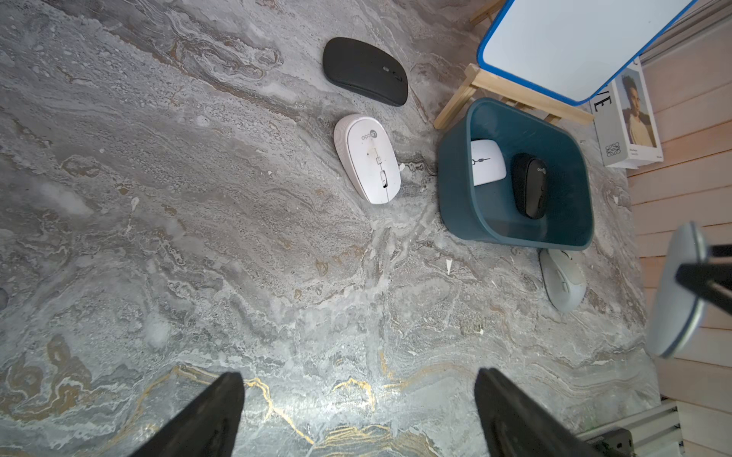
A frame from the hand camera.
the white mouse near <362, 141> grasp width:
5.8 centimeters
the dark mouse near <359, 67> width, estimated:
5.9 centimeters
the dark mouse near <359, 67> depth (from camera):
29.2 centimeters
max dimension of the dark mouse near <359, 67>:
10.6 centimeters
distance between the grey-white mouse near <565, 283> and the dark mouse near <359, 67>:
39.5 centimeters
